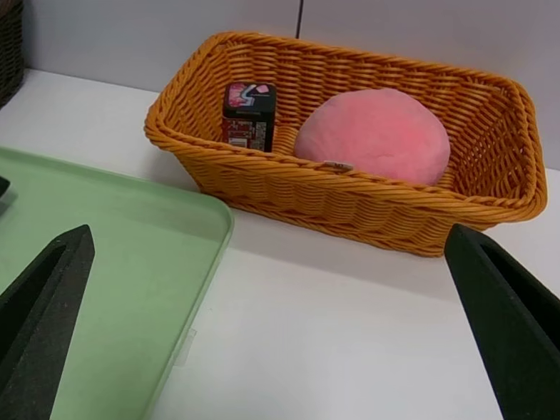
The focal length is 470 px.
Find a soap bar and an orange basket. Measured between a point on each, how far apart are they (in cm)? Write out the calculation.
Soap bar: pixel (250, 97), depth ≈ 36.2 cm
Orange basket: pixel (393, 214), depth ≈ 34.0 cm
Gap across the image ≈ 14.0 cm
Depth gap = 36.2 - 34.0 = 2.2 cm
Total distance = √(gap across the image² + depth gap²) = √(14.0² + 2.2²) = 14.2 cm
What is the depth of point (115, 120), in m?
0.509
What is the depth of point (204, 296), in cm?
35.4
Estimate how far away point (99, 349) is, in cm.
32.0
